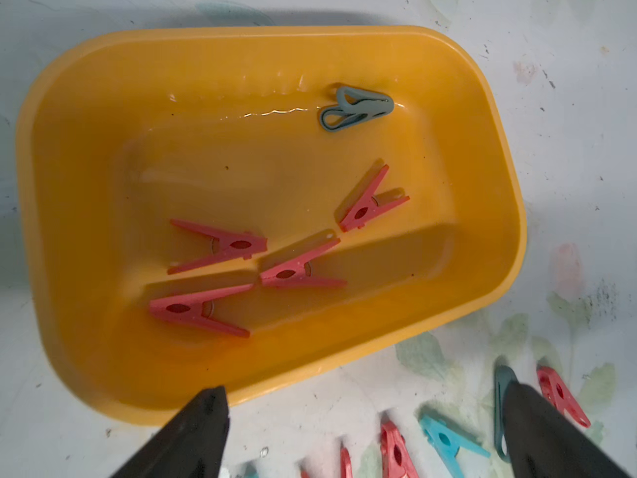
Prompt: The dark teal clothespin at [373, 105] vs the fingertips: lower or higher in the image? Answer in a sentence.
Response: In the image, the dark teal clothespin at [373, 105] appears higher than the fingertips.

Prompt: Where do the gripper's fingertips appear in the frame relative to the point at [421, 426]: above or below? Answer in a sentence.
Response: The gripper's fingertips appear above the point at [421, 426] in the frame.

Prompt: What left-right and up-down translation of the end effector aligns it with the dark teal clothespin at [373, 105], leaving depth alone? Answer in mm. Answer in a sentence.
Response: That's 6mm to the right and 38mm up.

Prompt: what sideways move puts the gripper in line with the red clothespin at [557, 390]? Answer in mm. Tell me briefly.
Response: 154mm to the right, more or less.

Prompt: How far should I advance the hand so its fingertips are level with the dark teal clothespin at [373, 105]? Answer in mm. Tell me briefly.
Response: 179mm in the pointing direction.

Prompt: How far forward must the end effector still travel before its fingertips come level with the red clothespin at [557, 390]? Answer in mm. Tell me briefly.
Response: 109mm in the pointing direction.

